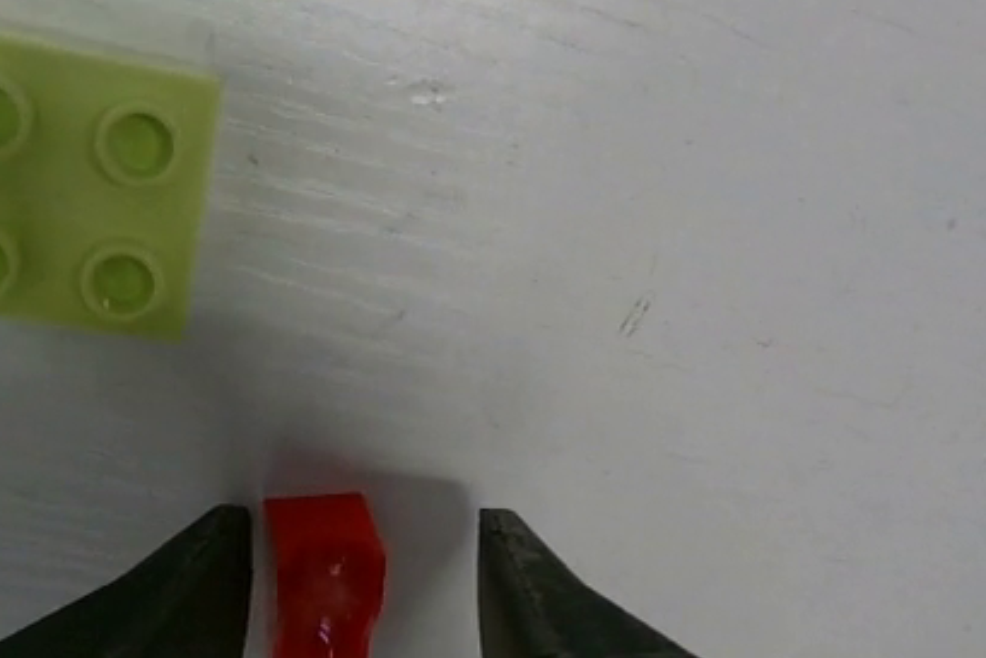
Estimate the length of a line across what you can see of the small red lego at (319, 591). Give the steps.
Actual size: about 1.6 cm
Opposite edges: (279, 593), (385, 589)
Size in pixels = sqrt((385 - 279)^2 + (593 - 589)^2) = 106 px
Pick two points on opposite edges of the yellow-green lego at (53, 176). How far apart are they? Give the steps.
Actual size: about 3.0 cm
Opposite edges: (32, 317), (72, 52)
Size in pixels = sqrt((72 - 32)^2 + (317 - 52)^2) = 268 px
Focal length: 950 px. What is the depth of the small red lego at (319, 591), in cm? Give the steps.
Distance from the camera = focal length * actual size / size in pixels = 950 * 1.6 / 106 = 14.3 cm
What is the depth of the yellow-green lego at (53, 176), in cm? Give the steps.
Distance from the camera = focal length * actual size / size in pixels = 950 * 3.0 / 268 = 10.6 cm
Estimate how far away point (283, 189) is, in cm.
13.1
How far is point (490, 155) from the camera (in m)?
0.14
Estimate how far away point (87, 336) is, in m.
0.13
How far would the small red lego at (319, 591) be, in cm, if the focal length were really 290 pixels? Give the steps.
Distance from the camera = focal length * actual size / size in pixels = 290 * 1.6 / 106 = 4.4 cm
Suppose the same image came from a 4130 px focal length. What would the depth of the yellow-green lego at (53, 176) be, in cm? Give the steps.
Distance from the camera = focal length * actual size / size in pixels = 4130 * 3.0 / 268 = 46.2 cm
